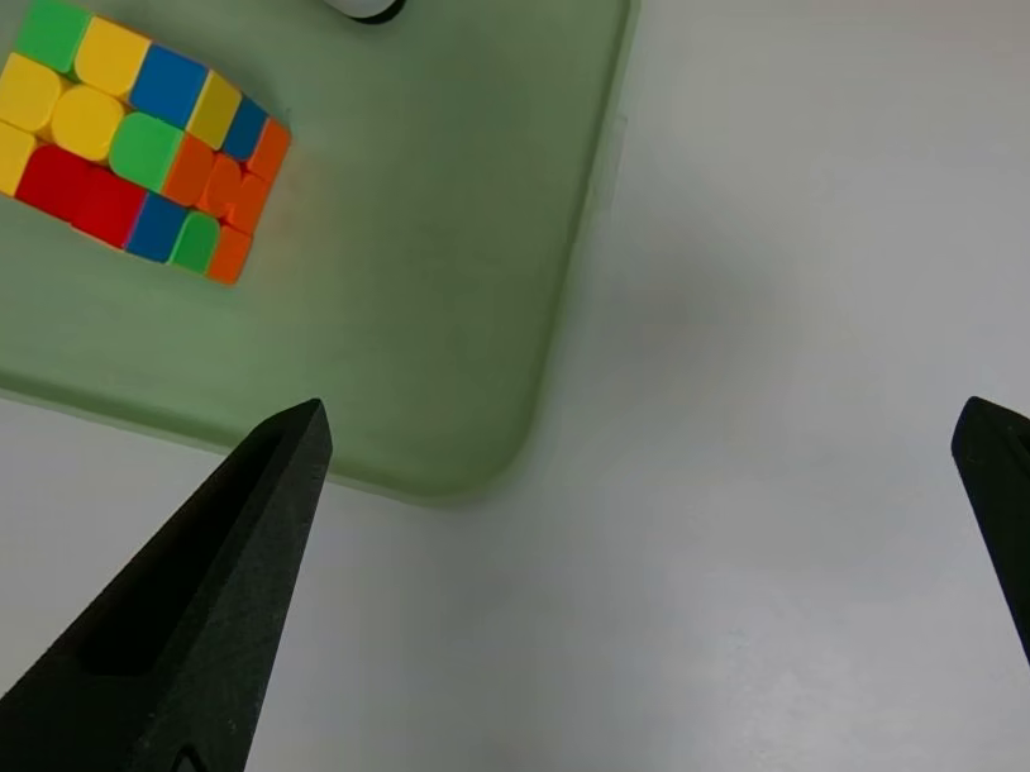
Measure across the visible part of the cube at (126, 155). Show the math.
Real size ≈ 5.5 cm
Edges: (90, 236), (175, 50)
Size in the image = √((175 − 90)² + (236 − 50)²) = 205 px
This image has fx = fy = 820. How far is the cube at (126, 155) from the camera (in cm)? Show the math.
Distance = focal length × real size ÷ size in the image = 820 × 5.5 ÷ 205 = 22.0 cm
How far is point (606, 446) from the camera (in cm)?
27.0
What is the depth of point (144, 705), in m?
0.07
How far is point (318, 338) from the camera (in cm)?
27.5
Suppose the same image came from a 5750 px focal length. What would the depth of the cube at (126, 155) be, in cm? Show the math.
Distance = focal length × real size ÷ size in the image = 5750 × 5.5 ÷ 205 = 154.3 cm
